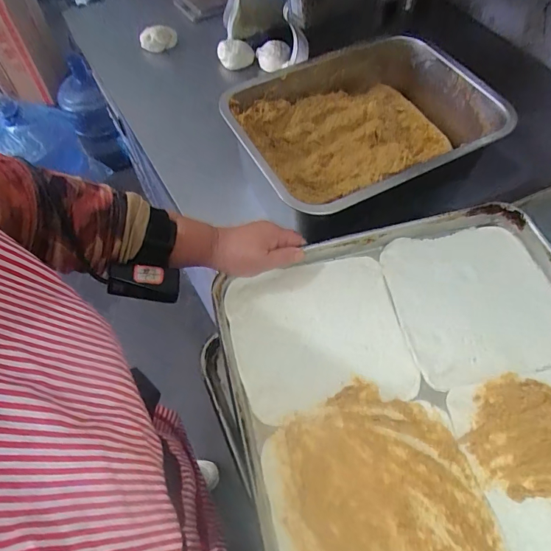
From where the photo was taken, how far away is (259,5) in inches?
30.68

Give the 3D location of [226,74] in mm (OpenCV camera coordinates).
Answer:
(-100, -411, 841)

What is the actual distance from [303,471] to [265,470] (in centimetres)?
3.7

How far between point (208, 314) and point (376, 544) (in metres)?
0.98

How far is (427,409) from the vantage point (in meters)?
0.42

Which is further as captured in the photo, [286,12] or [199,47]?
[199,47]

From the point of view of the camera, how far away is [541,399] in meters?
0.41

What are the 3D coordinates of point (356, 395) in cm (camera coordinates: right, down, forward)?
(8.4, 12.5, 42.8)

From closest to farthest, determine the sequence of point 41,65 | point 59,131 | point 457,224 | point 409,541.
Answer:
point 409,541
point 457,224
point 59,131
point 41,65

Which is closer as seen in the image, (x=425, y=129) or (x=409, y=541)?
(x=409, y=541)

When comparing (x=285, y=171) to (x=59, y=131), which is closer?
(x=285, y=171)

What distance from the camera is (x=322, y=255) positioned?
51.5 centimetres

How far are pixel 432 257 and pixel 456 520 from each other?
0.932ft

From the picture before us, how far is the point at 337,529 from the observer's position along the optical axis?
373 millimetres

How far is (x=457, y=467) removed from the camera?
38.9 centimetres

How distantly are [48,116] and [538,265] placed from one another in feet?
4.80

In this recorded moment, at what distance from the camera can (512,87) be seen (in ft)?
2.82

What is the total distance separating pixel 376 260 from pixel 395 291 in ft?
0.15

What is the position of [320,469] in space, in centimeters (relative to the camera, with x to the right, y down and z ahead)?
(4.4, 18.9, 40.0)

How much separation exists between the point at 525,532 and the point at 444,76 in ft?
1.95

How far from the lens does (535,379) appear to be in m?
0.43

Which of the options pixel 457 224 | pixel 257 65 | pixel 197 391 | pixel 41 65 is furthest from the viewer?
pixel 41 65

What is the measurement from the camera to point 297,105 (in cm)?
62.9
